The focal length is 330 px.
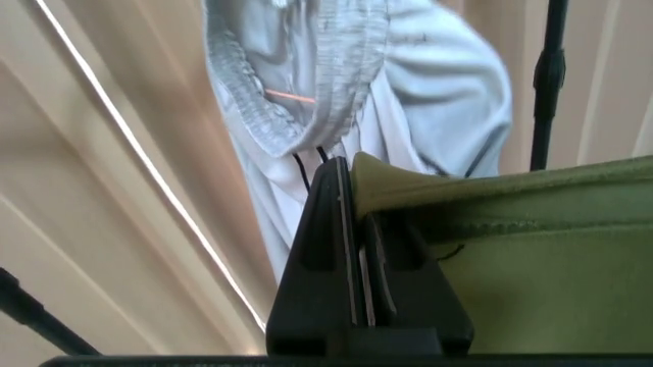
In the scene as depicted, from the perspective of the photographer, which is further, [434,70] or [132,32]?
[132,32]

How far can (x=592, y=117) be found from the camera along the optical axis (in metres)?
0.752

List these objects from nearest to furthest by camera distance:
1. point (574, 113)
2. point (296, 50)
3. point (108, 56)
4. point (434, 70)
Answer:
point (434, 70) → point (296, 50) → point (108, 56) → point (574, 113)

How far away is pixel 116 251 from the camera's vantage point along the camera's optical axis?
2.286 feet

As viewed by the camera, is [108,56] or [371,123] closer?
[371,123]

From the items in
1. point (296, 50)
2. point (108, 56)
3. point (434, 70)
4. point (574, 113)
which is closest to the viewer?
point (434, 70)

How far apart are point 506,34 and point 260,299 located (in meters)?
0.796

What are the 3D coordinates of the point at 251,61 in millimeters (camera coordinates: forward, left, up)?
(378, 76, 140)

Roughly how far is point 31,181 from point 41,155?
0.049 meters

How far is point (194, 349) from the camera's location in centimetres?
90.0

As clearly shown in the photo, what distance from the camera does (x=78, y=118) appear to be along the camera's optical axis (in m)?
0.552

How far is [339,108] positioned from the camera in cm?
25.0

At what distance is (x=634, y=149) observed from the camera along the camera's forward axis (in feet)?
2.736

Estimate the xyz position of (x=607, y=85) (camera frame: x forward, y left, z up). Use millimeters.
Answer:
(715, -635, 219)

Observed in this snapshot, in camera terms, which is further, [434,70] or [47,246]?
[47,246]

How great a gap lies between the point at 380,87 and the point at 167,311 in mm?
808

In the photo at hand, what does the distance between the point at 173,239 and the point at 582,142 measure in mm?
967

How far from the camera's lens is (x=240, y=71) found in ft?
1.198

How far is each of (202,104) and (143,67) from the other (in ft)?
0.353

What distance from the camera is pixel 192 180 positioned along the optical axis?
0.634 metres

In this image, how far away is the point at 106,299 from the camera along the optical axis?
2.349ft

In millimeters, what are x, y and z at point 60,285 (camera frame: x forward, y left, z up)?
(700, 542, -213)

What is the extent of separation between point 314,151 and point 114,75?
1.296 feet
